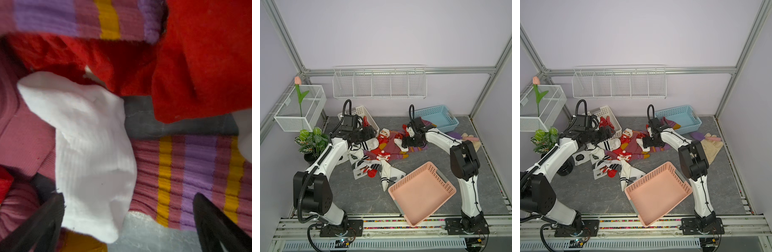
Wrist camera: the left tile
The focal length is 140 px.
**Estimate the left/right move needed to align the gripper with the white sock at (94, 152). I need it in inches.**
left 1

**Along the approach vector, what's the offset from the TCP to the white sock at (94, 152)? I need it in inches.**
1

